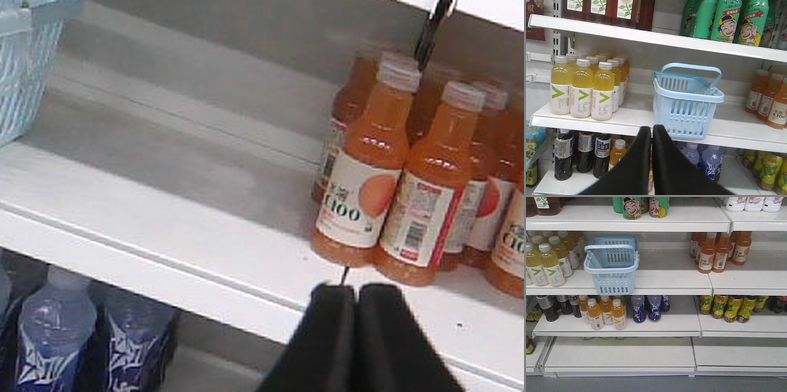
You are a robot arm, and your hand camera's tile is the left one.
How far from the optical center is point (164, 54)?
973mm

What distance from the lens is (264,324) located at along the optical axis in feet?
2.152

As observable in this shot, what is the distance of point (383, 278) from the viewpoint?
0.746 metres

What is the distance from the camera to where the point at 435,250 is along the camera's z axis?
0.736m

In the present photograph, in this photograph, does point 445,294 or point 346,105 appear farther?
point 346,105

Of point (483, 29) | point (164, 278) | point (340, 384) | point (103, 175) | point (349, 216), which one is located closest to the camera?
point (340, 384)

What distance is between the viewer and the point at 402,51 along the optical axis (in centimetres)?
90.2

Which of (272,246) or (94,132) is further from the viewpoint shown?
(94,132)

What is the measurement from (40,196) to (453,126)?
1.217 ft

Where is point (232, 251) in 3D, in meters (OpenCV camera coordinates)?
(-0.026, 0.050, 0.717)

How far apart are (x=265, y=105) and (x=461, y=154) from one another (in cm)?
31.8

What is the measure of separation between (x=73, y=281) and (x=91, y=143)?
0.526 feet

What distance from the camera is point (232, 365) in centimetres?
107.4

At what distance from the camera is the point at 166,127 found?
0.983 meters

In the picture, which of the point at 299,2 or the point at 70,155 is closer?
the point at 70,155

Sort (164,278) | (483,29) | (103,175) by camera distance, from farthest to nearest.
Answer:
(483,29)
(103,175)
(164,278)

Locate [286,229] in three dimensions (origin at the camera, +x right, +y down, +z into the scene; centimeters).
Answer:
(2.5, 3.4, 79.3)

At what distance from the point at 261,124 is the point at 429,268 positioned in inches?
12.55

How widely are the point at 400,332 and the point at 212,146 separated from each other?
86.8 centimetres

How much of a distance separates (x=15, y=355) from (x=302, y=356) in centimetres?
82.0

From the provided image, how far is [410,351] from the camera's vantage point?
0.094 meters

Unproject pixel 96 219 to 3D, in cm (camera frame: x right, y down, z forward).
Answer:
(-14.2, 2.0, 70.6)

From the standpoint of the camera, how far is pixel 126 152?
34.04 inches
